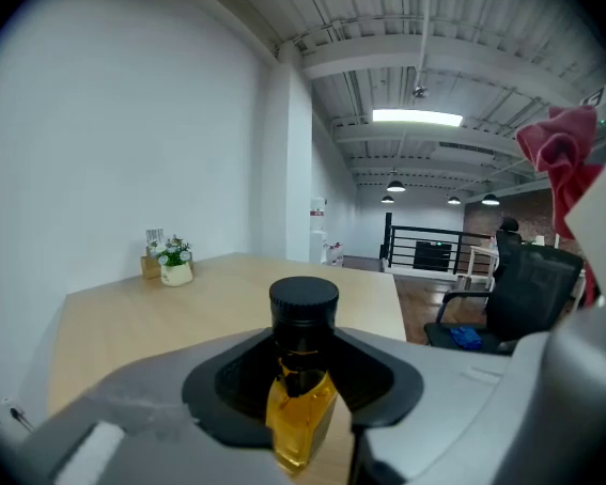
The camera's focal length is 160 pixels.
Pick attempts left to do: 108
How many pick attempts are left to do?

108 pick attempts

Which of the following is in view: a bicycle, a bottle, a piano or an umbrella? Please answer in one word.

Bottle

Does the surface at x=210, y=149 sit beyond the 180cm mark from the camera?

No

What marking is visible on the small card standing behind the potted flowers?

A black-and-white code-like pattern

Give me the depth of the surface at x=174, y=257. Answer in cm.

46.5

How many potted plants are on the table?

One potted plant

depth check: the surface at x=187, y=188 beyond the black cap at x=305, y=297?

Yes

